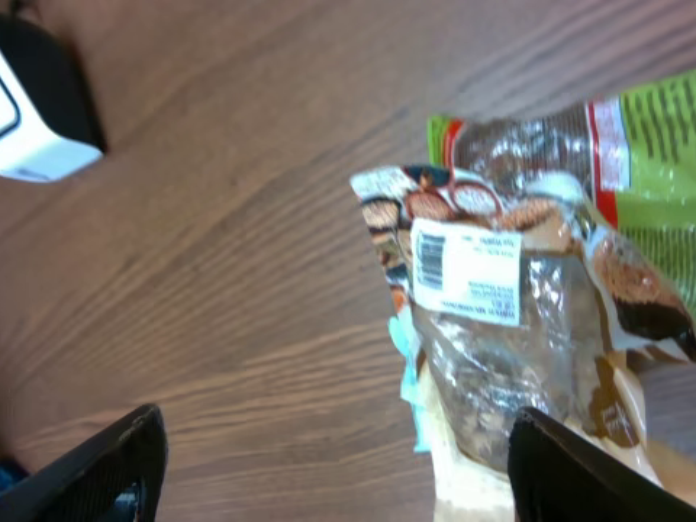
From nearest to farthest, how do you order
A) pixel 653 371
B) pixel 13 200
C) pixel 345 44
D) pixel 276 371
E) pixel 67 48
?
pixel 653 371 → pixel 345 44 → pixel 276 371 → pixel 67 48 → pixel 13 200

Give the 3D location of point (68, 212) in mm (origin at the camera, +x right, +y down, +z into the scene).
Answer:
(-264, -46, 435)

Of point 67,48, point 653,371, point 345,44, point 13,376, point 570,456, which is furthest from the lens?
point 13,376

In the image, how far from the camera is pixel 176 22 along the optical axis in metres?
0.359

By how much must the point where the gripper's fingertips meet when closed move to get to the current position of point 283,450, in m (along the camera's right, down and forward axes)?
(-0.049, 0.116, 0.277)

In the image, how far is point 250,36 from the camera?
33.6cm

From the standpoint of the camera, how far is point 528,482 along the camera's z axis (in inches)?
3.40

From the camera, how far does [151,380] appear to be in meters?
0.420

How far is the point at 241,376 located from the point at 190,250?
11.1 cm

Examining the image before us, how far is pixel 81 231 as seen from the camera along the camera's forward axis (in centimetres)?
43.1

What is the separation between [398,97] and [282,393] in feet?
0.763

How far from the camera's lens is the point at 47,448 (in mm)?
495

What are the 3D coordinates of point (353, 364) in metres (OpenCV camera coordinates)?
(0.003, 0.074, 0.338)

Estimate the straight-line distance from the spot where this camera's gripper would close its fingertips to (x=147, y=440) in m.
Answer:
0.036

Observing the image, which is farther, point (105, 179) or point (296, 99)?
point (105, 179)

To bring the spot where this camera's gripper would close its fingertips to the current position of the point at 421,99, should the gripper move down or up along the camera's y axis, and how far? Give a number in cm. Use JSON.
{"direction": "up", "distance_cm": 13.5}

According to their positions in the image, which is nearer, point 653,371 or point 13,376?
point 653,371

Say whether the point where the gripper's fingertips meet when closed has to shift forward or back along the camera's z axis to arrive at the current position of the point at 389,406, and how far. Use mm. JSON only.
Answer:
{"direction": "forward", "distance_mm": 236}

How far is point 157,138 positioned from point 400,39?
0.696 feet

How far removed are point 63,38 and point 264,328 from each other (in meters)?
0.318

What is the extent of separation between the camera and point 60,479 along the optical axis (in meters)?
0.063

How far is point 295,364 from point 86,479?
294 mm

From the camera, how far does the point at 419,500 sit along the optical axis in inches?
13.04

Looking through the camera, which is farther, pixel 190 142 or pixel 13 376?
pixel 13 376

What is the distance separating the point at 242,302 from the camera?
368 mm

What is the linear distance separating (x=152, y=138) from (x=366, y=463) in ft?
1.006

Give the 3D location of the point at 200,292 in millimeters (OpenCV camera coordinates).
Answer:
(-121, 26, 384)
